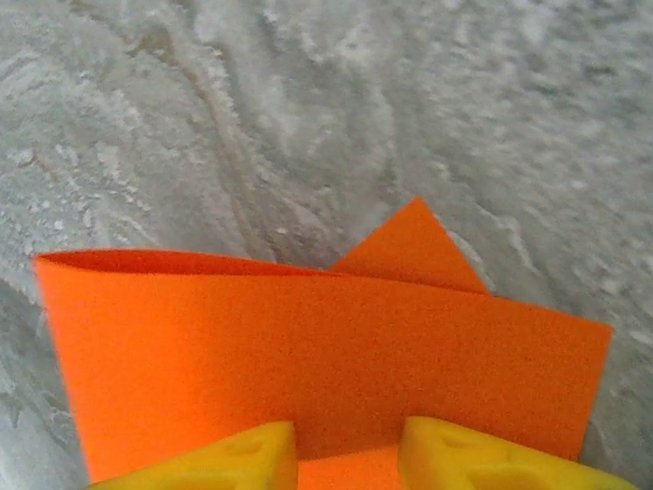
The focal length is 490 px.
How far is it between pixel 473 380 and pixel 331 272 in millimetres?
30

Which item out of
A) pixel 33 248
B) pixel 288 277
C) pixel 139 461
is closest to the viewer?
pixel 288 277

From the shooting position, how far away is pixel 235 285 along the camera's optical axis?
9.1 centimetres

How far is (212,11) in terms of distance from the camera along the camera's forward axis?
0.097 m

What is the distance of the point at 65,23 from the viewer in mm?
124

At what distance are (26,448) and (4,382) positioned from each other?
28 mm

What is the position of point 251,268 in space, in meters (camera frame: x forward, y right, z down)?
(0.095, -0.014, 0.005)

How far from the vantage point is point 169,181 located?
0.115m

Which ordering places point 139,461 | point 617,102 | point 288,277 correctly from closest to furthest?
point 617,102 → point 288,277 → point 139,461

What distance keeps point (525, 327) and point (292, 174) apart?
5.0 centimetres

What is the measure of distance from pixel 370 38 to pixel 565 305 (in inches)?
2.04

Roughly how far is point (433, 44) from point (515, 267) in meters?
0.036

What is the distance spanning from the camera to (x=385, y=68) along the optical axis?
0.079 meters

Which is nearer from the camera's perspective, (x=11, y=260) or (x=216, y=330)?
(x=216, y=330)

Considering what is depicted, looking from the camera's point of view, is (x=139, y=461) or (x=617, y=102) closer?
(x=617, y=102)

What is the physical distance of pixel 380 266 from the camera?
8.6 centimetres

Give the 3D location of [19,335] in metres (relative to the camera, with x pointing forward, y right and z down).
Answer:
(0.178, -0.109, 0.032)

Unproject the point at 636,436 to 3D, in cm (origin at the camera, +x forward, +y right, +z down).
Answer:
(6.9, 4.6, 2.8)

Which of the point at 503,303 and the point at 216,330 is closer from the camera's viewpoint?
the point at 503,303

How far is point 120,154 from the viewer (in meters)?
0.123

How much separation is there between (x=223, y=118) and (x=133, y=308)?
4.3cm

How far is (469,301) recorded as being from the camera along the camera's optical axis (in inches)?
3.00

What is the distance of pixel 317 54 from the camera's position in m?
0.086
